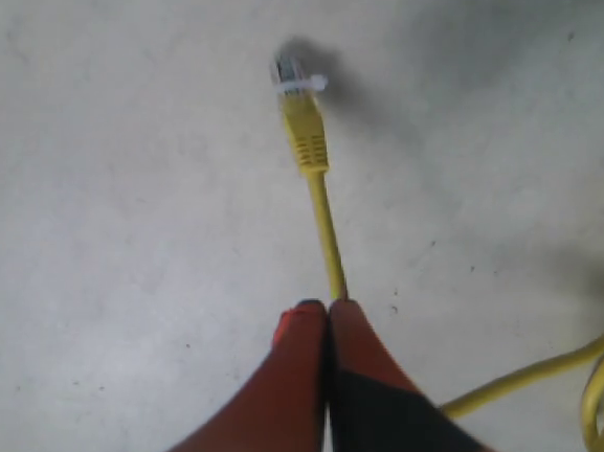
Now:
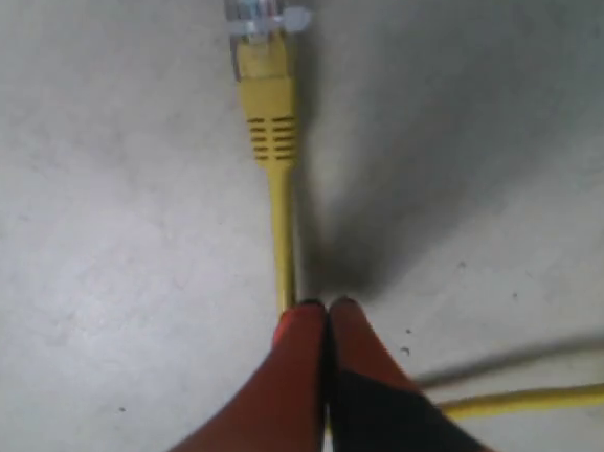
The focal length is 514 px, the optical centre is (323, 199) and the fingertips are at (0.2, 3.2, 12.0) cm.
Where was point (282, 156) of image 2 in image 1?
[320, 160]
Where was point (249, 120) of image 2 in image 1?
[295, 140]
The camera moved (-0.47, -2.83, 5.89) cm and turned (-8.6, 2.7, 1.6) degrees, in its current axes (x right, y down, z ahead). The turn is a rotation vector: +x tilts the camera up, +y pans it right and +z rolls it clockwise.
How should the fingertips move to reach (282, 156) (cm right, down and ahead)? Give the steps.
Match in image 1: (320, 160)
Lens distortion: small
With the camera's turn undone = (320, 160) rotated by (8.6, -2.7, -1.6) degrees = (293, 81)
Parallax in y = 81 − 156 = -75 px
Pixels from centre = 81 − 199 = -118 px
Depth = (focal length × move down − pixels from centre × move ahead) / parallax = (514 × (-2.83) − (-118) × 5.89) / (-75) = (-1454.62 − (-695.02)) / (-75) = -759.6 / (-75) = 10.1 cm
Right of the camera = (x − centre x) × depth / focal length = (282 − 323) × 10.1 / 514 = -0.8 cm
Down from the camera = (y − centre y) × depth / focal length = (156 − 199) × 10.1 / 514 = -0.8 cm
From the fingertips = (right, down, depth) − fingertips = (-0.8, -0.8, 10.1) − (0.2, 3.2, 12.0) = (-1.0, -4.0, -1.9) cm
Between the fingers? no
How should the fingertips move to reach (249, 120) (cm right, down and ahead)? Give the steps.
Match in image 1: (295, 140)
Lens distortion: small
With the camera's turn undone = (295, 140) rotated by (8.6, -2.7, -1.6) degrees = (267, 61)
Parallax in y = 61 − 120 = -59 px
Pixels from centre = 61 − 199 = -138 px
Depth = (focal length × move down − pixels from centre × move ahead) / parallax = (514 × (-2.83) − (-138) × 5.89) / (-59) = (-1454.62 − (-812.82)) / (-59) = -641.8 / (-59) = 10.9 cm
Right of the camera = (x − centre x) × depth / focal length = (249 − 323) × 10.9 / 514 = -1.6 cm
Down from the camera = (y − centre y) × depth / focal length = (120 − 199) × 10.9 / 514 = -1.7 cm
From the fingertips = (right, down, depth) − fingertips = (-1.6, -1.7, 10.9) − (0.2, 3.2, 12.0) = (-1.8, -4.9, -1.1) cm
Between the fingers? no
